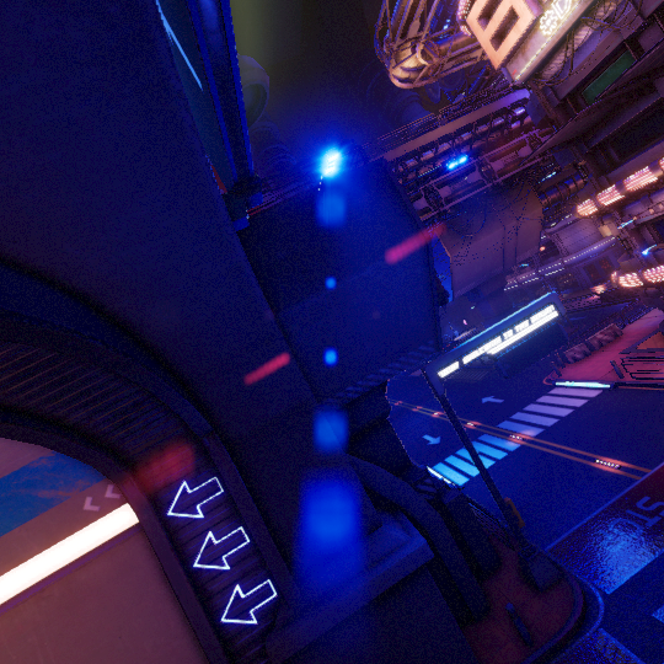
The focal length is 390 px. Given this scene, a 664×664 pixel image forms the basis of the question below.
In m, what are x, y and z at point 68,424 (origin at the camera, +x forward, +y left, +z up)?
(7.95, 5.28, -1.84)

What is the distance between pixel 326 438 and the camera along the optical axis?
10.6 m

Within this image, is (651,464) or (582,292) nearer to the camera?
(651,464)

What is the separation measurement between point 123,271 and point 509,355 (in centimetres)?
1134

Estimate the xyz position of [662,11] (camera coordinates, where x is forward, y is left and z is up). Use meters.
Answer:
(15.34, -13.32, 12.95)

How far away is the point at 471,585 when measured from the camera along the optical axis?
12.2m

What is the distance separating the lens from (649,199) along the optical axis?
19.1m

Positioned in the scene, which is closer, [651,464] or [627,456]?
[651,464]

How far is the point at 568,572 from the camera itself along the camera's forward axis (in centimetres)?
1229

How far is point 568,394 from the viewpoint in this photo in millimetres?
23837

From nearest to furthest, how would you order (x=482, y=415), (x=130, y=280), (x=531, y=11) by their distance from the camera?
(x=130, y=280)
(x=531, y=11)
(x=482, y=415)

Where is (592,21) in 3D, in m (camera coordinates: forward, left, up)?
(16.84, -11.51, 13.78)

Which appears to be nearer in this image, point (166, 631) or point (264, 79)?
point (166, 631)

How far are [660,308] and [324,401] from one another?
2012cm

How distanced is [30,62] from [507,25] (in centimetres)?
2503

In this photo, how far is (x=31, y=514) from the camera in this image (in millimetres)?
9337

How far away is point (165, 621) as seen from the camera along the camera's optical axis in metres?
10.2

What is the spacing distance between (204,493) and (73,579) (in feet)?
12.2

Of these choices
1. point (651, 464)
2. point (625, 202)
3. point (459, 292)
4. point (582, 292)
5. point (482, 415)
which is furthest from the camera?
point (582, 292)

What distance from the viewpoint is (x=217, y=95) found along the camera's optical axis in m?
4.61

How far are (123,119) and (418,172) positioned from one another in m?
28.9

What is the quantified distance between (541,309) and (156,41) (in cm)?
1329

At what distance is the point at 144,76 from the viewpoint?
3016 mm
